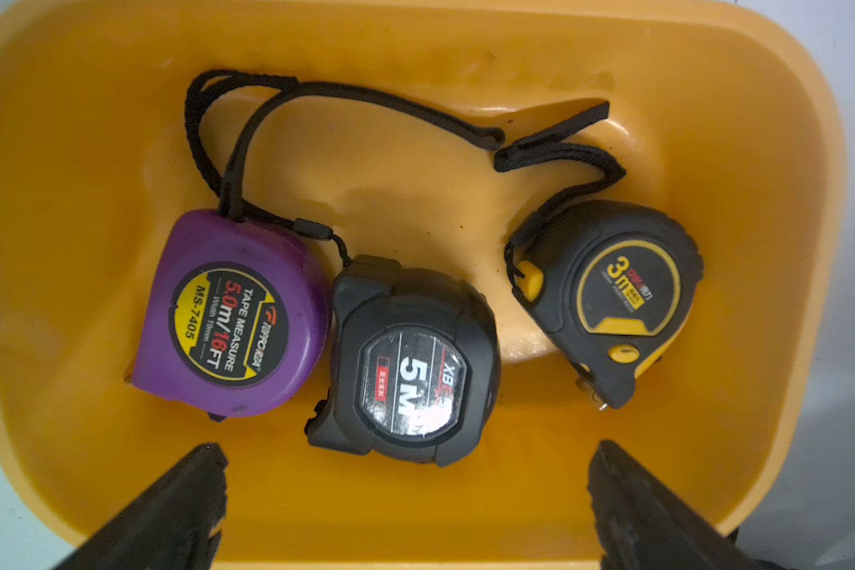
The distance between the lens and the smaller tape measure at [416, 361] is 13.6 cm.
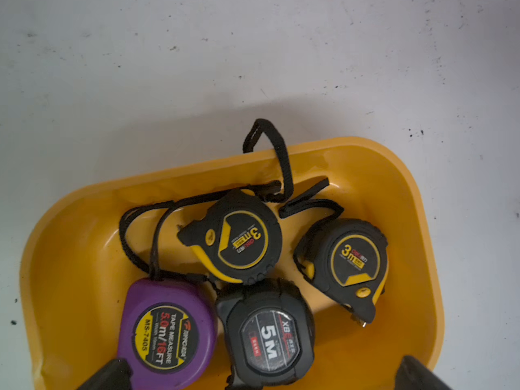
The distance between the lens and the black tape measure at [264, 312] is 18.8 cm.
